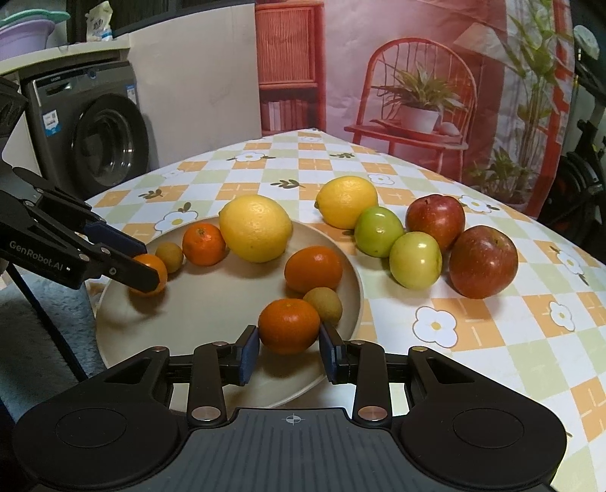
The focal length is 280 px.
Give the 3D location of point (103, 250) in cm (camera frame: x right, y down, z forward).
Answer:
(-11.7, -0.9, 15.0)

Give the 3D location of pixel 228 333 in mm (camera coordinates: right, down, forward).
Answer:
(-43, 48, 190)

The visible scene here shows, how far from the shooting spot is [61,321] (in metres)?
0.21

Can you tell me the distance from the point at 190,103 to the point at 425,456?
1362mm

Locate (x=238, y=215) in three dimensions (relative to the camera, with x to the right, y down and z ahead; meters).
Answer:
(-0.042, -0.039, 0.219)

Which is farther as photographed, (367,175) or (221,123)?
(221,123)

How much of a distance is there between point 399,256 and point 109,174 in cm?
125.6

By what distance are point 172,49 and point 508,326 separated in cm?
142.0

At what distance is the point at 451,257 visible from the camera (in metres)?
0.21

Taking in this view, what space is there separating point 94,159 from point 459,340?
53.71 inches

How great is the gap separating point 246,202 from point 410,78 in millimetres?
831

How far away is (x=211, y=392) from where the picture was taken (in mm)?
66

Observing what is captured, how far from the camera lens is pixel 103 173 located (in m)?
1.01

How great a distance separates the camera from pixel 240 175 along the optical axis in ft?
1.38

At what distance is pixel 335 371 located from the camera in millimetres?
97

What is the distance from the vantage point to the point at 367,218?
243 millimetres

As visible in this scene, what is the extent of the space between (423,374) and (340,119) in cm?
90.9

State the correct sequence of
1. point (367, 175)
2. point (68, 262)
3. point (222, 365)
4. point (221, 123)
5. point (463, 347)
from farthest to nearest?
point (221, 123) > point (367, 175) > point (463, 347) > point (68, 262) > point (222, 365)

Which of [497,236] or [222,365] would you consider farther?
[497,236]

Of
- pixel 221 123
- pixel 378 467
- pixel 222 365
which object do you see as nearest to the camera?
pixel 378 467

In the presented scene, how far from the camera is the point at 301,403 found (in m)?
0.15

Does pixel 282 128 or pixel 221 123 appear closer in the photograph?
pixel 282 128

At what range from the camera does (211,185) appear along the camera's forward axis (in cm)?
39.4
